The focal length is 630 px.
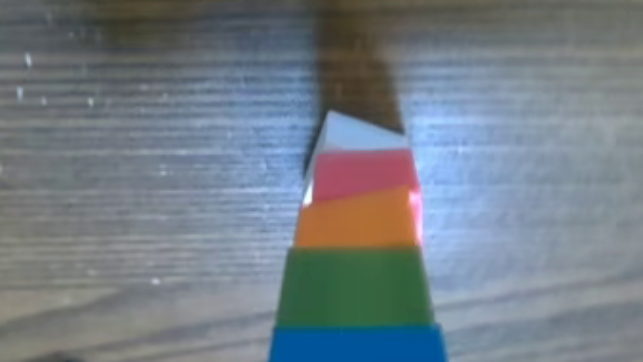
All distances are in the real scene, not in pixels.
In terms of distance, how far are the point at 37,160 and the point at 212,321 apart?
7.9 centimetres

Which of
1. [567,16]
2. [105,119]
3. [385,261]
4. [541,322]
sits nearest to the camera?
[385,261]

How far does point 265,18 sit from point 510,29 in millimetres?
71

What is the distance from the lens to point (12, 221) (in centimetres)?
21.2

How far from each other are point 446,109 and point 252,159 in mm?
62

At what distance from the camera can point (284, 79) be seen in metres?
0.19

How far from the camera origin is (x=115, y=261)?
0.712 ft

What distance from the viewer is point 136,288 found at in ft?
0.73

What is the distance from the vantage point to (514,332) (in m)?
0.22

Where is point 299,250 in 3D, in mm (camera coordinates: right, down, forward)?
(-4, 14, 122)

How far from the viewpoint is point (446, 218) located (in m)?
0.20

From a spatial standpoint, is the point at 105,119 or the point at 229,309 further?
the point at 229,309

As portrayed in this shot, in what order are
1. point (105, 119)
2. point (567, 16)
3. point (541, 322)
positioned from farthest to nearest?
point (541, 322) > point (105, 119) > point (567, 16)

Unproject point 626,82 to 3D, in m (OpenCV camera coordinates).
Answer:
(0.092, -0.030, 0.182)

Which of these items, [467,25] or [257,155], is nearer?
[467,25]

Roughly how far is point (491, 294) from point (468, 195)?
0.133 ft

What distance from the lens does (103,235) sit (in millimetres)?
213

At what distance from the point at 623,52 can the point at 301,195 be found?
4.23 inches

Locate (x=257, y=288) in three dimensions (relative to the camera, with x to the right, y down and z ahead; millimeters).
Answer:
(-22, 38, 219)

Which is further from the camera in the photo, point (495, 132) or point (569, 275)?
point (569, 275)

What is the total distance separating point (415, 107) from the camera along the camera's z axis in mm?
189

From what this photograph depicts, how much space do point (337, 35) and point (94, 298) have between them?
0.13 m

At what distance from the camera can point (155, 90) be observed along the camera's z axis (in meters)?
0.19
